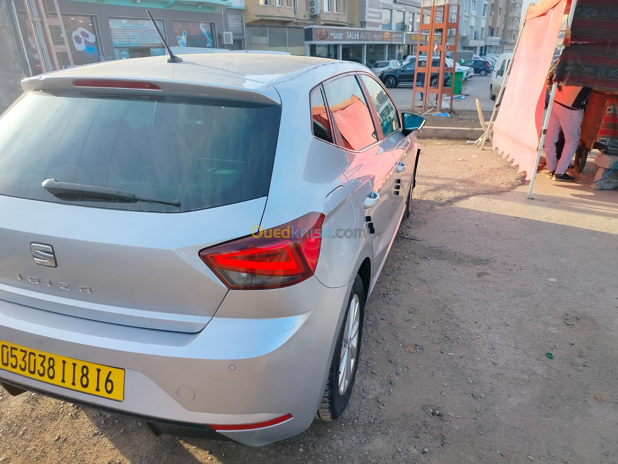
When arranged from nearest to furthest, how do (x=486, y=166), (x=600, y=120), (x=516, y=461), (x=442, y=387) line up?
1. (x=516, y=461)
2. (x=442, y=387)
3. (x=600, y=120)
4. (x=486, y=166)

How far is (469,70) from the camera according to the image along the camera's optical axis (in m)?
30.7

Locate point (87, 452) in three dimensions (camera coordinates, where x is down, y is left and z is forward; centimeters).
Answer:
(109, 110, 214)

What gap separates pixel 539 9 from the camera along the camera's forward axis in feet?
21.6

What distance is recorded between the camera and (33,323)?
171 cm

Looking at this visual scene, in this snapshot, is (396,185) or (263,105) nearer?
(263,105)

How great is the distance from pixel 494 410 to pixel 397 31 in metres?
49.0

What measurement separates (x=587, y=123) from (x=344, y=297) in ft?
20.6

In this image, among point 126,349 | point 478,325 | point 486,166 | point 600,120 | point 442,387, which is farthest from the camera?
point 486,166

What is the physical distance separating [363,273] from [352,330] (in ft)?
1.10

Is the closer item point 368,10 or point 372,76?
point 372,76

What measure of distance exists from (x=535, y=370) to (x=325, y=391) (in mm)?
1516

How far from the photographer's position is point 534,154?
6.28m

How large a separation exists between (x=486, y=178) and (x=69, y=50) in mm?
8993

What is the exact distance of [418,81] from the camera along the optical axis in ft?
82.9

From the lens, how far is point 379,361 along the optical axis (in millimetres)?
2814

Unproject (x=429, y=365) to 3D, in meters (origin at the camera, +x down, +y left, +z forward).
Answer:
(0.85, -0.77, 2.77)

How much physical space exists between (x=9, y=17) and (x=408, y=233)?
11182mm

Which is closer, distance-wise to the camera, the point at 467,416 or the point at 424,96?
the point at 467,416

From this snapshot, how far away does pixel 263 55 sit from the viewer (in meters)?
2.75

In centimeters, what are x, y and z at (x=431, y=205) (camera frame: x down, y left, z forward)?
(-35, -163, 575)

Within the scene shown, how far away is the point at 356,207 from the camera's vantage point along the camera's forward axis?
2238 mm

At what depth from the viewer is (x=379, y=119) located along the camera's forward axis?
11.1 feet
